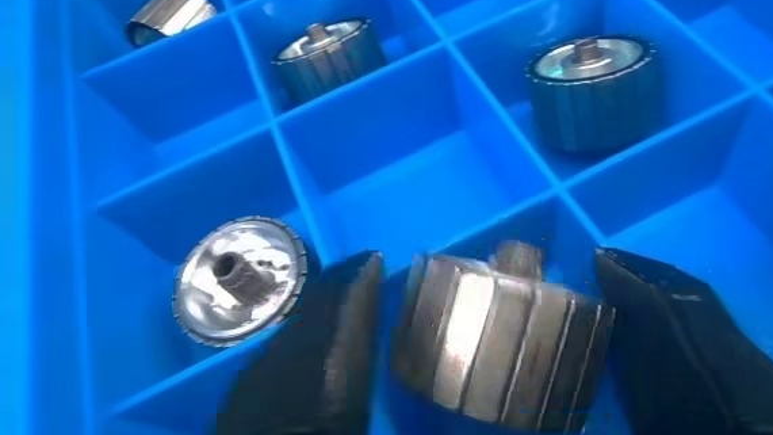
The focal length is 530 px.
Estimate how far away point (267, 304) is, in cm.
12.5
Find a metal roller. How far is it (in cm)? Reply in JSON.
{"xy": [335, 54], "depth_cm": 16.4}
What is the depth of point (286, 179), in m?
0.150
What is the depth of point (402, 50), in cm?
18.4
